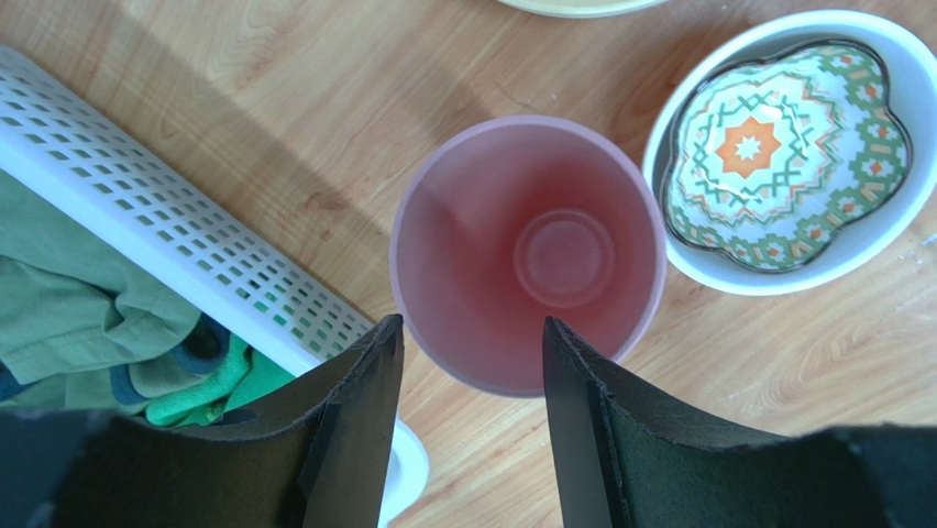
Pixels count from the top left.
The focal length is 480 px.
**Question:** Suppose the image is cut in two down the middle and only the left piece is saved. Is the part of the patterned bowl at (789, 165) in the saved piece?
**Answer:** No

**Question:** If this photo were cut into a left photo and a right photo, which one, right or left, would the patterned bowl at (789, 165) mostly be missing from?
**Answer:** Left

